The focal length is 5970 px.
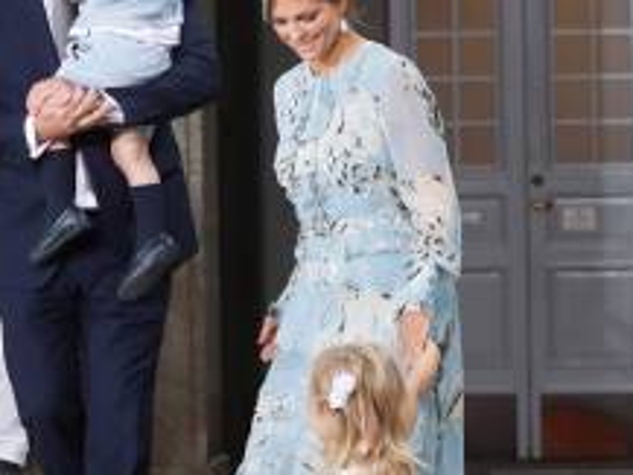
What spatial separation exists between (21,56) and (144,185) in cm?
47

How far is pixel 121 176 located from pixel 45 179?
8.0 inches

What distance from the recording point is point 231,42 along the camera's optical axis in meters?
25.4

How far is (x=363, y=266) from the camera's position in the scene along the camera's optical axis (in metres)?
14.4

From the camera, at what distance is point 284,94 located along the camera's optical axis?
47.6 ft

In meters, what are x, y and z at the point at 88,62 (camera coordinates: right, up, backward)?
(-0.55, 0.43, -14.55)

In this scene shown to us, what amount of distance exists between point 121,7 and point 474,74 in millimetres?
12236

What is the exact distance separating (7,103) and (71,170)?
336 mm

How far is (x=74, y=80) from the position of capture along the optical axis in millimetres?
14545

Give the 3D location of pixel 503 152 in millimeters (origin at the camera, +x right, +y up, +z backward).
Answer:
(837, 379, -26748)

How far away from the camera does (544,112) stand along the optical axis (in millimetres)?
26662

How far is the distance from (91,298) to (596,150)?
12173mm

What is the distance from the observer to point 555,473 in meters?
24.8

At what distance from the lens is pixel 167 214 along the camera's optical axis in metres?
14.7

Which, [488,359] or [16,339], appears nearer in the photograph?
[16,339]

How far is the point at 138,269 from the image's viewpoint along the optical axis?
47.3 feet

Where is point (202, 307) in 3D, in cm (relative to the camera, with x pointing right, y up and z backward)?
(-45, -27, -2341)

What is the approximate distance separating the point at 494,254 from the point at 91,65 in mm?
12337

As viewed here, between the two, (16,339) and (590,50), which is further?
(590,50)

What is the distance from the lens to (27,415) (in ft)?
48.5
